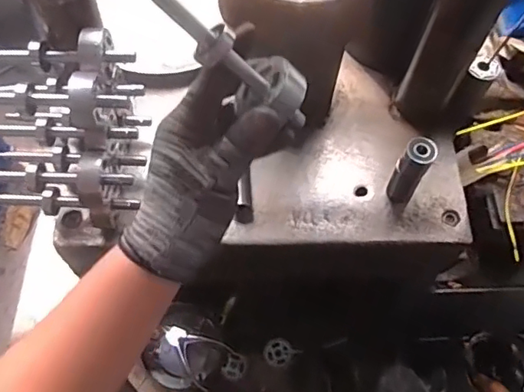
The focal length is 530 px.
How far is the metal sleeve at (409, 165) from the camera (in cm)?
57.1
